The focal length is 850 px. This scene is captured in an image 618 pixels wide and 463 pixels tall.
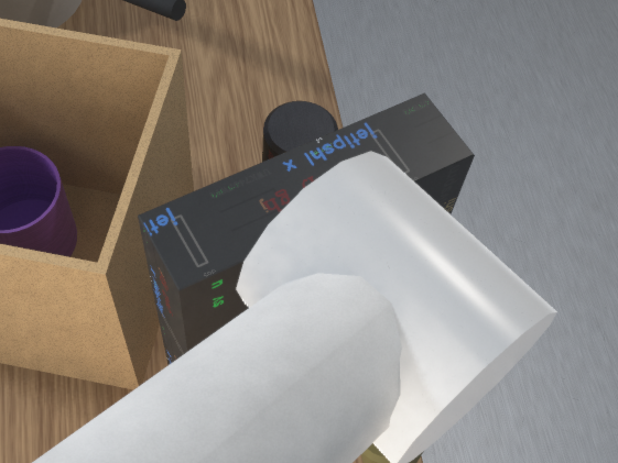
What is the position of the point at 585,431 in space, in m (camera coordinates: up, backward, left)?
(-0.322, -1.384, -0.444)

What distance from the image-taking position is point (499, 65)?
1774 mm

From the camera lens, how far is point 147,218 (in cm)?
46.7

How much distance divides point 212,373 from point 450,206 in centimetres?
26.8

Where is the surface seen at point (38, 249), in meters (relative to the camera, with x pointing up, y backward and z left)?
(-0.016, -0.747, 0.240)

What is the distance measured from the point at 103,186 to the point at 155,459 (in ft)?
1.889

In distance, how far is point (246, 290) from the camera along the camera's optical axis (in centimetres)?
41.0

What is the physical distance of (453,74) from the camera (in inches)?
69.05

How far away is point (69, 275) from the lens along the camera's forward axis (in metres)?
0.564

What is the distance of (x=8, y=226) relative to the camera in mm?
809

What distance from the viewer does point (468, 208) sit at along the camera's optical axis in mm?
1589

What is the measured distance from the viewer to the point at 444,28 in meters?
1.818

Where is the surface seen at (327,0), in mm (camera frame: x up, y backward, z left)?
(495, -1838, -40)

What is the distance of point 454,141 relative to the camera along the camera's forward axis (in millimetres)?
509
